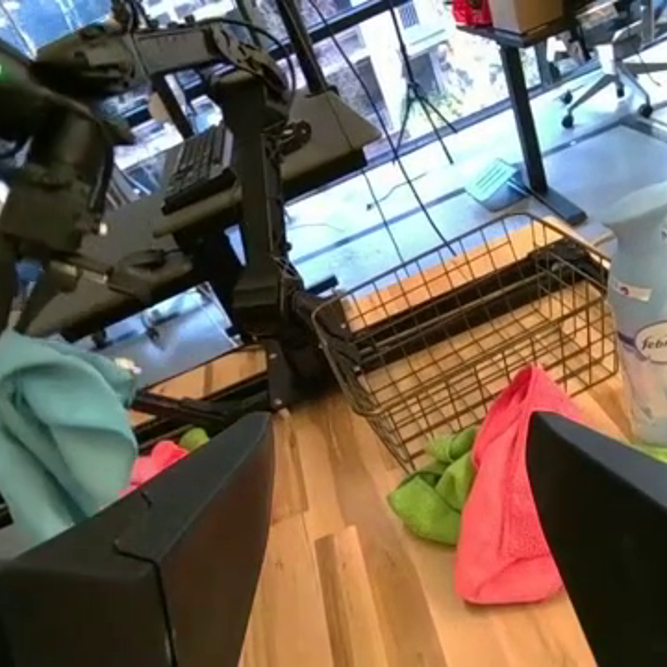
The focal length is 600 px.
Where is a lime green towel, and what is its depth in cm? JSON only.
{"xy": [428, 497], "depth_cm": 54.5}
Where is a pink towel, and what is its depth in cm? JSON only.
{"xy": [508, 573], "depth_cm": 47.2}
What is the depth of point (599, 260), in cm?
76.0
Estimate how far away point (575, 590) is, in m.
0.088
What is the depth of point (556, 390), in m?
0.521
